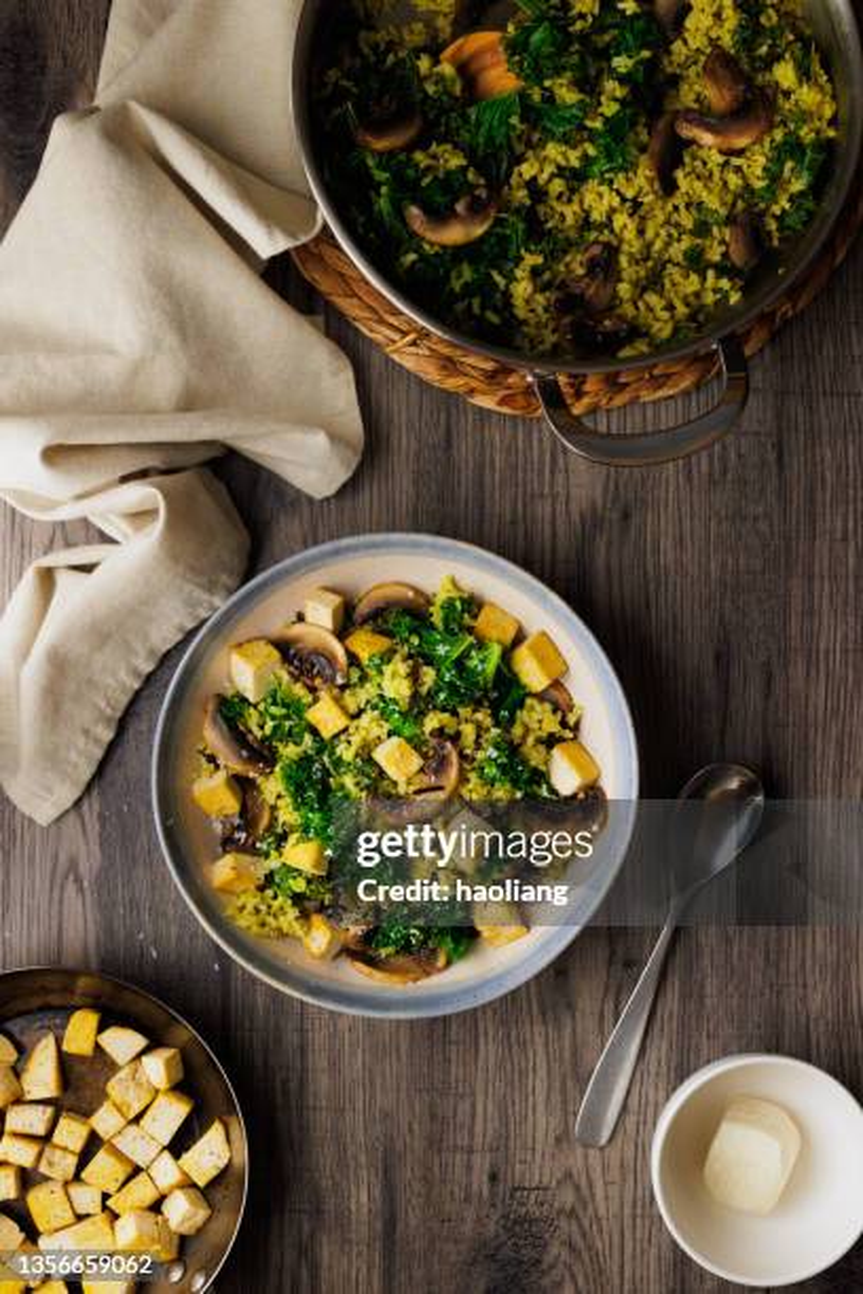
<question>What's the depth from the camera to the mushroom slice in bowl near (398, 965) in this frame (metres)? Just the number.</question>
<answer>1.044</answer>
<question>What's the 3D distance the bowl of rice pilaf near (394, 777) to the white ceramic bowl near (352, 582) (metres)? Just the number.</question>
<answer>0.091</answer>
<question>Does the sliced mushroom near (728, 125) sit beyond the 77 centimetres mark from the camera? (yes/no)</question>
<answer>yes</answer>
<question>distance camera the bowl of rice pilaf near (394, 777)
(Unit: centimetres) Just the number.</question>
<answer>103.6</answer>
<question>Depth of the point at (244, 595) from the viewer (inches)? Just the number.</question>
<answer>40.6</answer>
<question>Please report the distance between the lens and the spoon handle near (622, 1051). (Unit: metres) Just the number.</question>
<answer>1.065</answer>
